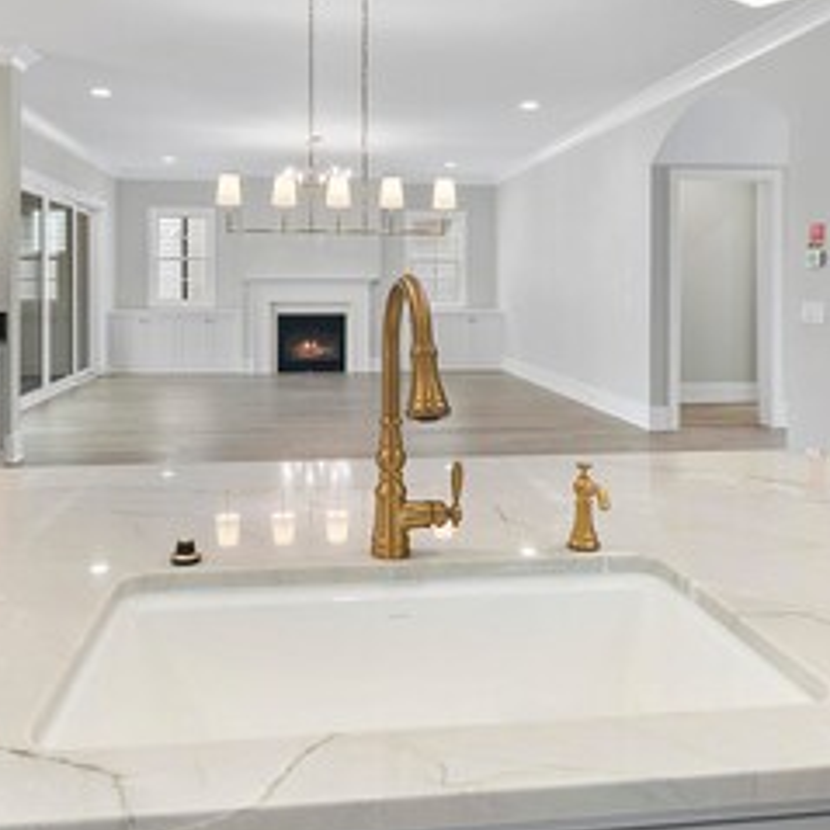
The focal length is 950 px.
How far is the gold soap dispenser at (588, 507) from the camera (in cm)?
130.8
